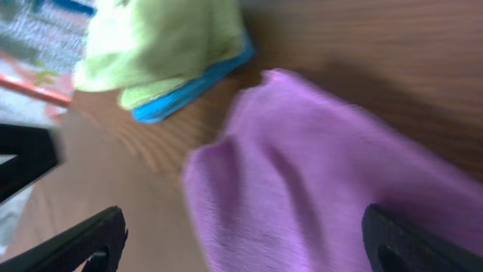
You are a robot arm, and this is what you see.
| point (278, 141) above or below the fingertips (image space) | above |
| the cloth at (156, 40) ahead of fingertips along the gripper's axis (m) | 0.134 |
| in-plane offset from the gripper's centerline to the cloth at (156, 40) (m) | 0.066 left / 0.059 up |
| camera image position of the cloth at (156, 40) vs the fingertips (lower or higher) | higher |
